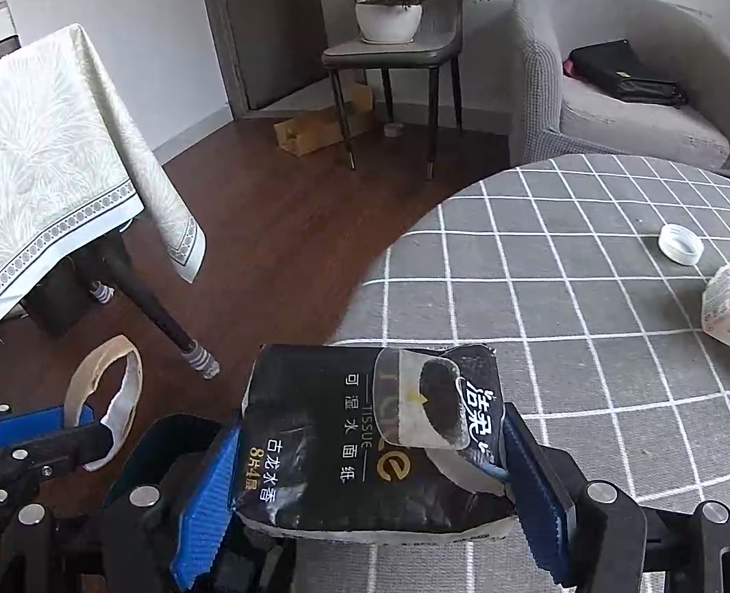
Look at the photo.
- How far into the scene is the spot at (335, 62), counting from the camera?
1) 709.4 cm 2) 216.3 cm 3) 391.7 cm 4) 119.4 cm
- 4) 119.4 cm
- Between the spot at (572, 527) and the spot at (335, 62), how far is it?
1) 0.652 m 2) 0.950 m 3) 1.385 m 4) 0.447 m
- 3) 1.385 m
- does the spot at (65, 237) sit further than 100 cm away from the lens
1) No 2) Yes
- 1) No
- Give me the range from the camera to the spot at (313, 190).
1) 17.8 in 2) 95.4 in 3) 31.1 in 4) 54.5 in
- 4) 54.5 in
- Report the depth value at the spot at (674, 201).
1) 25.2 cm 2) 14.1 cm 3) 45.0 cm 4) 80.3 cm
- 1) 25.2 cm
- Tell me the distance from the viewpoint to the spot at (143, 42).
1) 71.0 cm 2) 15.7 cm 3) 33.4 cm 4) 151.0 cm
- 4) 151.0 cm
